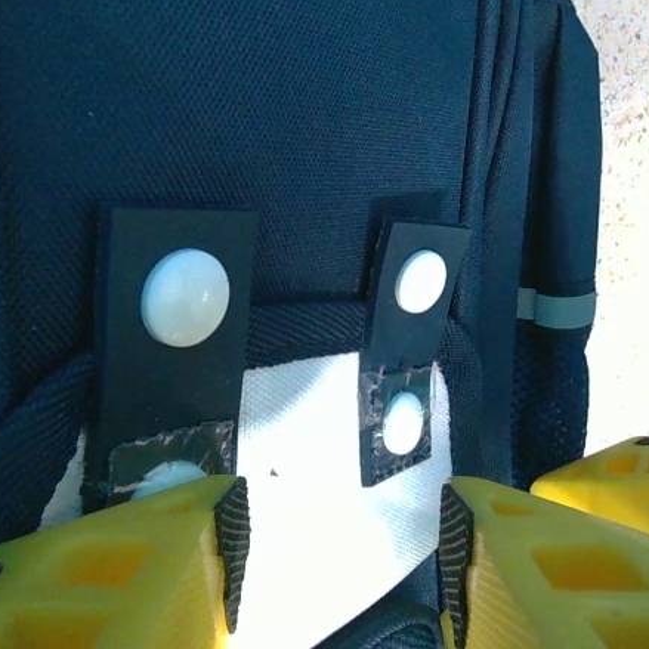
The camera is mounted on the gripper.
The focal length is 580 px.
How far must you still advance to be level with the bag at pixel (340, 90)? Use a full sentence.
Only counting the approach direction, the bag at pixel (340, 90) is forward of the fingertip plane by 3.8 cm.
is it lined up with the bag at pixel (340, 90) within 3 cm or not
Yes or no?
No.
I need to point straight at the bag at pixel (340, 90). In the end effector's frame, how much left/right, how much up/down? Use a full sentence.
To center the bag at pixel (340, 90) on the tool axis, the gripper moves 0.1 cm to the left and 5.9 cm up.
